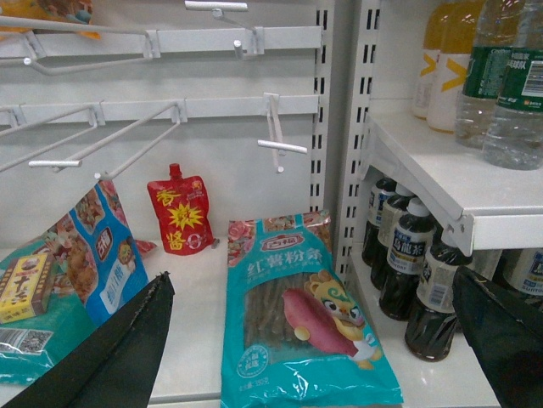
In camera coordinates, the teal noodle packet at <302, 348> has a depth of 40.5 centimetres.
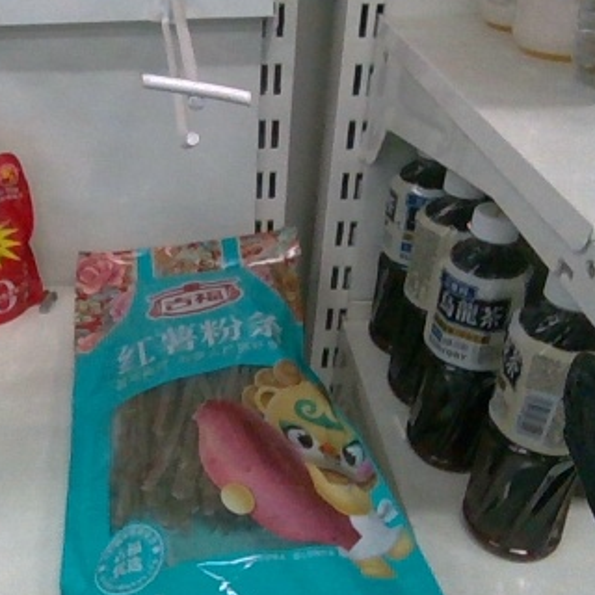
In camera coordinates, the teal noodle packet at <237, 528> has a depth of 40.7 centimetres.
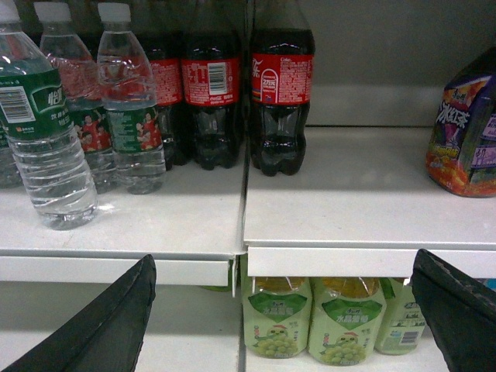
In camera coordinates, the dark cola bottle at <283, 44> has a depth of 36.7 centimetres.
